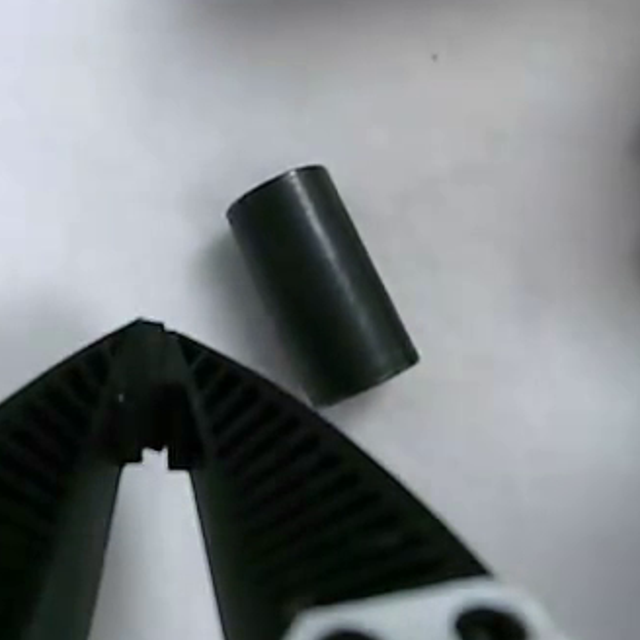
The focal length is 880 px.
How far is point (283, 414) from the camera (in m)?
0.109
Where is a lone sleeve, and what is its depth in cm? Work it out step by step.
Location: (322, 281)
Edge pixels: (267, 180), (370, 388)
Size in pixels = sqrt((370 - 267)**2 + (388 - 180)**2) = 232 px
Real size ~ 3.5 cm
Depth = focal length * real size / size in pixels = 880 * 3.5 / 232 = 13.3 cm
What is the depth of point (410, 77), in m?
0.158
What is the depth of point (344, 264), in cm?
13.5
